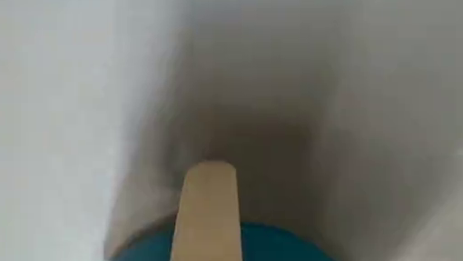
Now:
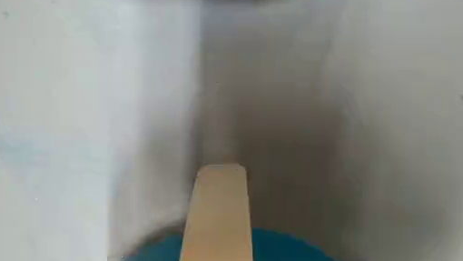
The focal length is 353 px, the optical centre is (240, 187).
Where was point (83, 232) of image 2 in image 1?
[30, 64]
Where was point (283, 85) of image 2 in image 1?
out of view
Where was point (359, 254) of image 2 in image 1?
[388, 132]
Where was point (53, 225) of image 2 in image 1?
out of view
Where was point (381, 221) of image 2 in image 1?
[423, 84]
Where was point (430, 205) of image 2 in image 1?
out of view
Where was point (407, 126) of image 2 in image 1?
out of view
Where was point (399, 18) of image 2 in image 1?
out of view
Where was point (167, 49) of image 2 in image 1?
out of view
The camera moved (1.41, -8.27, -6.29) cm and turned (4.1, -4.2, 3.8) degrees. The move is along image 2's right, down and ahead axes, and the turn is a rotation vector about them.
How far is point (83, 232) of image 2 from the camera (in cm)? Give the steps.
Match in image 1: (30, 64)
Lens distortion: small
With the camera's turn undone = (30, 64) rotated by (-4.1, 4.2, -3.8) degrees = (61, 108)
Shift in y = 108 - 232 = -124 px
Pixels from centre = 108 - 187 = -79 px
Depth = (focal length * move down - pixels from centre * move ahead) / shift = (353 * (-8.27) - (-79) * (-6.29)) / (-124) = (-2919.31 - 496.91) / (-124) = -3416.22 / (-124) = 27.6 cm
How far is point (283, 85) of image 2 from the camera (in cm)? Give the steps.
Match in image 1: out of view, so can't triangulate
Depth: about 21.8 cm
